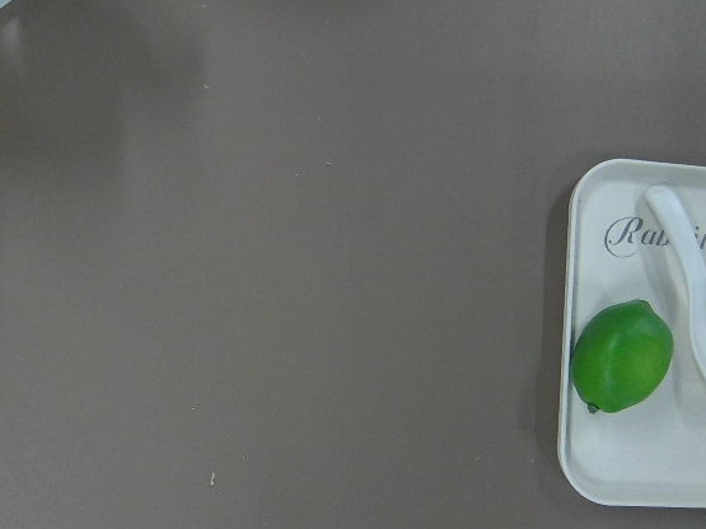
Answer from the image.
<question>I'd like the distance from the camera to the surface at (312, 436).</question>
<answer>I'd estimate 365 mm.</answer>
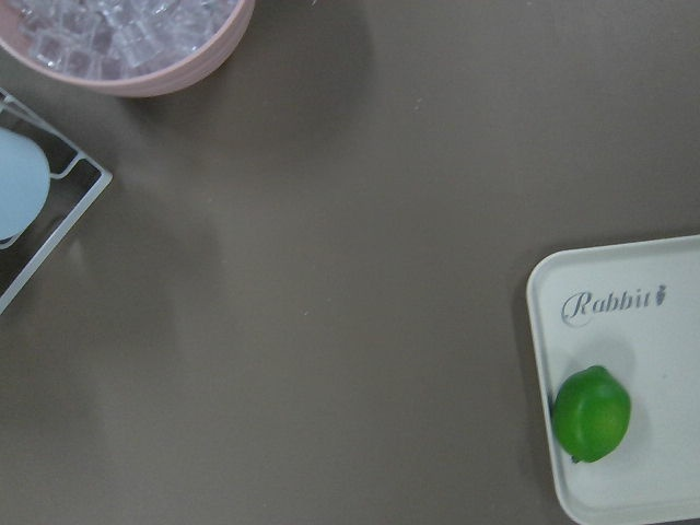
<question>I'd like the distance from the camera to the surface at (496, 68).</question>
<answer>I'd estimate 423 mm.</answer>
